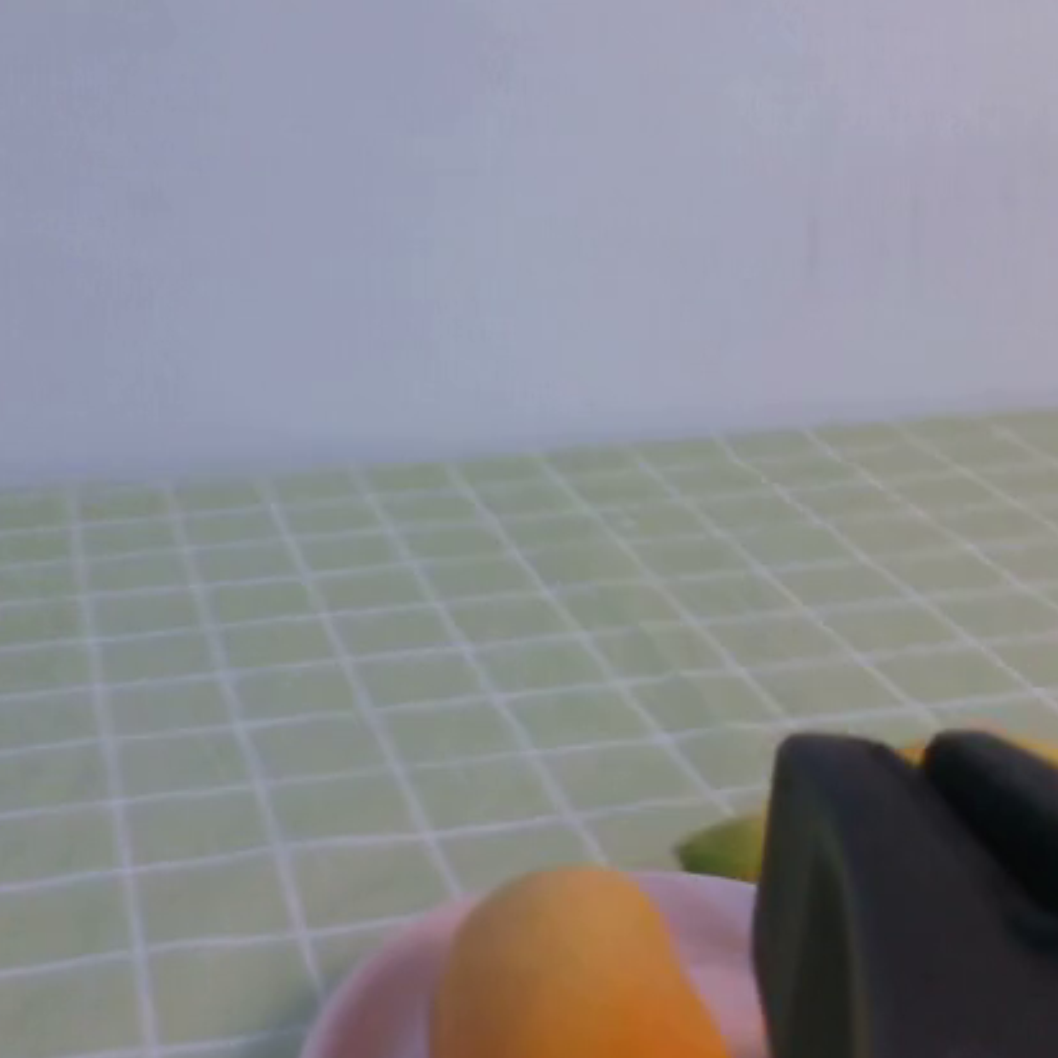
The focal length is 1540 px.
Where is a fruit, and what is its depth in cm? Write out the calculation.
Location: (571, 1013)
Endpoints: (435, 992), (696, 992)
Size in the image = 696 - 435 = 261 px
Real size ≈ 5.7 cm
Depth = focal length × real size / size in the image = 1540 × 5.7 / 261 = 33.6 cm
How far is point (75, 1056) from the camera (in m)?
0.41
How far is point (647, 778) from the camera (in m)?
0.51
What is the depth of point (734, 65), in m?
0.71
